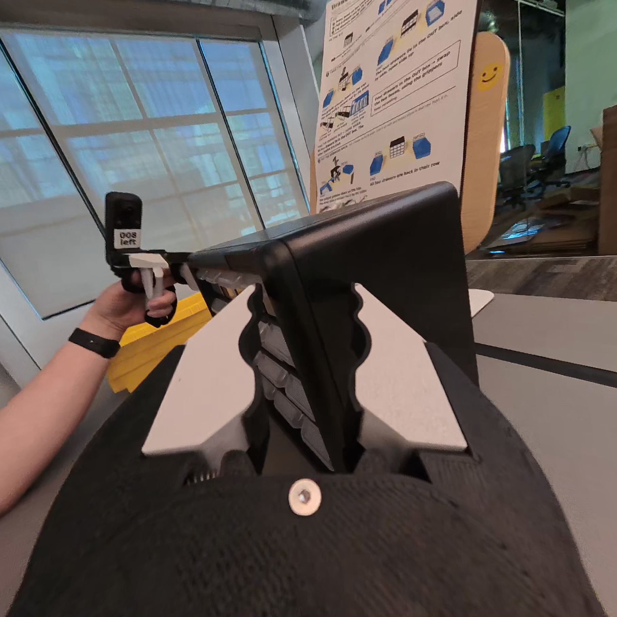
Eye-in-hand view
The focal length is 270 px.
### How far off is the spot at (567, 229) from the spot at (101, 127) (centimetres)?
Around 408.1 centimetres.

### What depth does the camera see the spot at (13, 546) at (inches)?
It's about 11.1 inches away.

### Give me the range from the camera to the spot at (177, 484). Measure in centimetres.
The spot at (177, 484) sits about 5.6 centimetres away.

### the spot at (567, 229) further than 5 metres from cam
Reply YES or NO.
NO.

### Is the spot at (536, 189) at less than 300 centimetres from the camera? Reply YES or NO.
NO.

